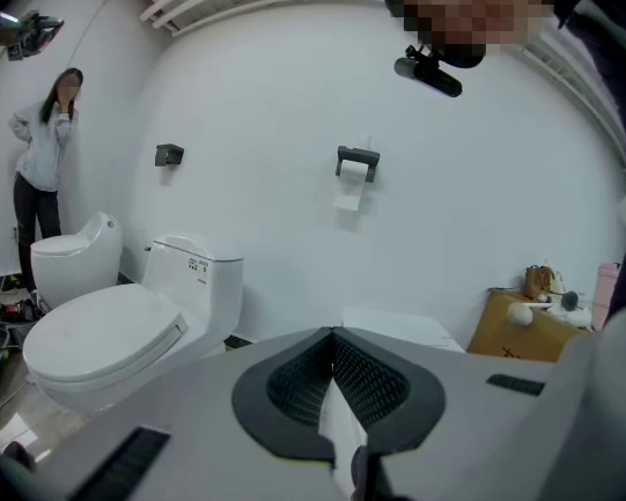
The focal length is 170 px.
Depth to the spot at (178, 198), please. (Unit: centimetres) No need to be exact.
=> Close to 90 centimetres.
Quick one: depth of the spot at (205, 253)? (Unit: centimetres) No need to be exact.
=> About 54 centimetres.
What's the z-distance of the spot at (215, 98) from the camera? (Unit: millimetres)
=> The spot at (215, 98) sits about 797 millimetres away.
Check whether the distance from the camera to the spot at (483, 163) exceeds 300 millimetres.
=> yes
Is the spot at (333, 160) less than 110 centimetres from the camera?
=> yes
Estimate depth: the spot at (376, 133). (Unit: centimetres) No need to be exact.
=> Depth: 66 centimetres.
